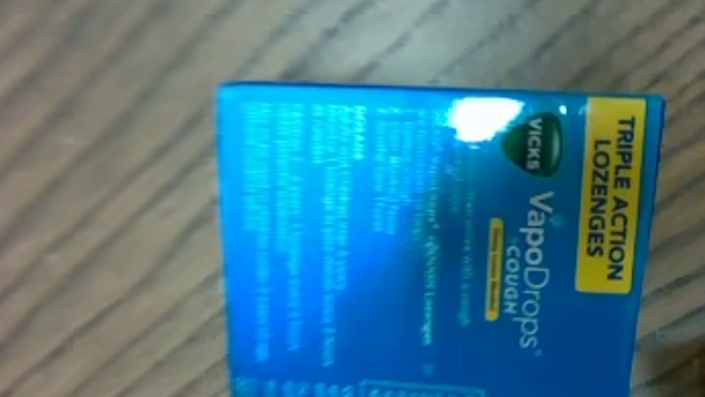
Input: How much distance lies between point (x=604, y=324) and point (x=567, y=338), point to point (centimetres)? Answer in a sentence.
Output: Between point (x=604, y=324) and point (x=567, y=338), the distance is 0.7 cm.
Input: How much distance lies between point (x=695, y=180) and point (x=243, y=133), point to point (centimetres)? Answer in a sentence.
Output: Between point (x=695, y=180) and point (x=243, y=133), the distance is 9.5 cm.
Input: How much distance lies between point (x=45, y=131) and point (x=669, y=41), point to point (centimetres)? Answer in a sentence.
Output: Between point (x=45, y=131) and point (x=669, y=41), the distance is 14.3 cm.
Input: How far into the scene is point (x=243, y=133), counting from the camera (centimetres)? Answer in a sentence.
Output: Along the camera's viewing axis, point (x=243, y=133) is 12.9 cm out.
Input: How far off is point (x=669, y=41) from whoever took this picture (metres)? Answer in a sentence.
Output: Relative to the camera, point (x=669, y=41) sits at a depth of 0.134 m.
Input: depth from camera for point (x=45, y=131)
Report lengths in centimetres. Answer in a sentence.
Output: Looking through the camera, point (x=45, y=131) is about 16.9 cm away.
